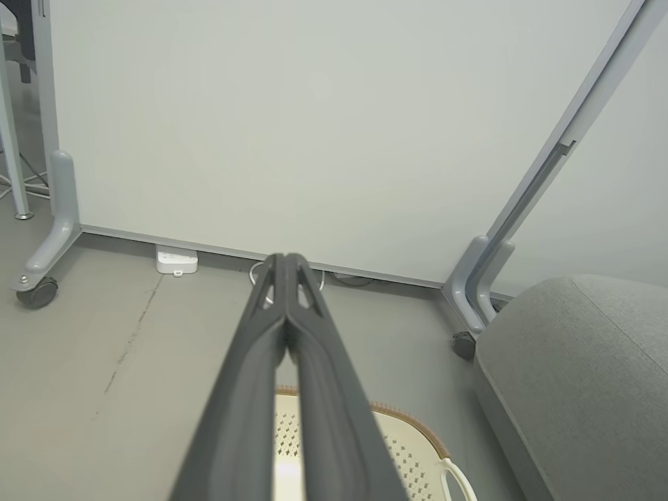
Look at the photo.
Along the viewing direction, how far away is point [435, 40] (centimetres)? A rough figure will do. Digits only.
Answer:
61
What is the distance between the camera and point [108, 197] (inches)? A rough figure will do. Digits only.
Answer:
27
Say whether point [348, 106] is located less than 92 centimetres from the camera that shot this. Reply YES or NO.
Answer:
YES.
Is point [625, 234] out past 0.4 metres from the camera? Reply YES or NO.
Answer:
YES.
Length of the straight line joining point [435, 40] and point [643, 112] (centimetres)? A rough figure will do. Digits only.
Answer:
49
